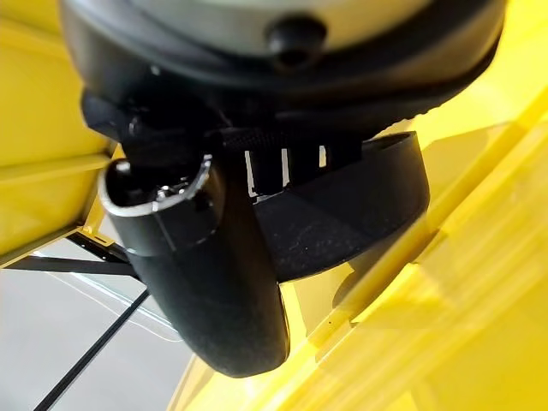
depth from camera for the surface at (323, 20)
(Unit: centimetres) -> It's 4.2 cm away.
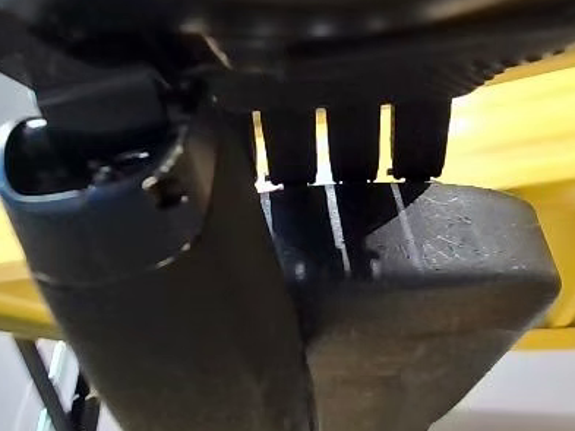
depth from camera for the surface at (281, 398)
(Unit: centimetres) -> It's 7.8 cm away.
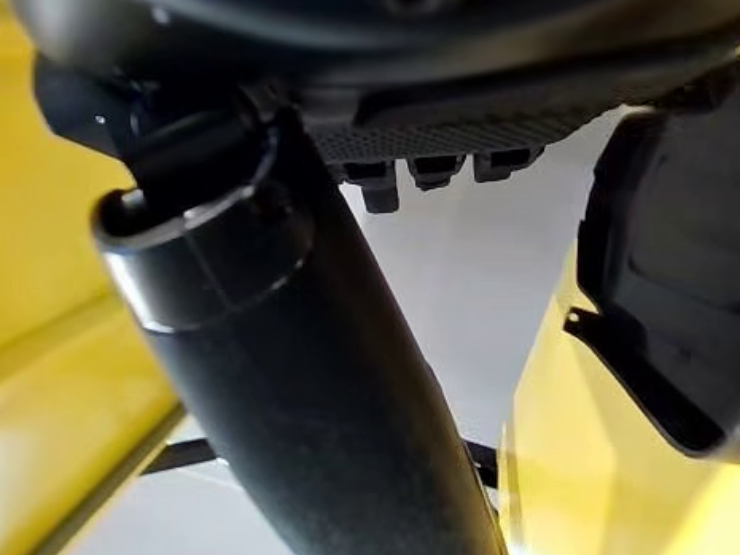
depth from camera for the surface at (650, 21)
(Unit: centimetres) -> It's 5.3 cm away.
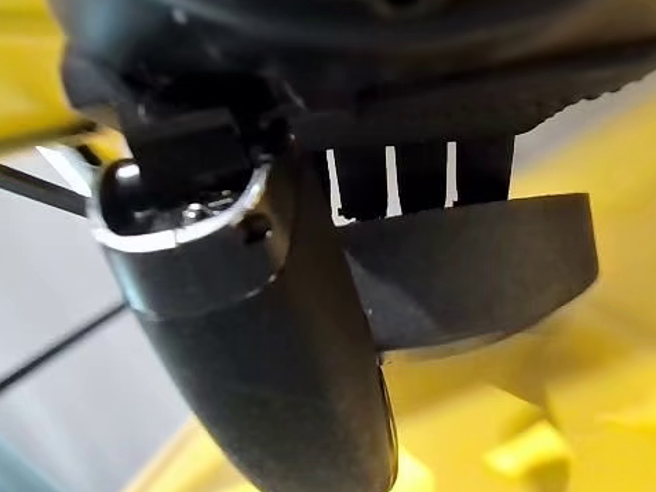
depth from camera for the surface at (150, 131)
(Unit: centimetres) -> It's 5.9 cm away.
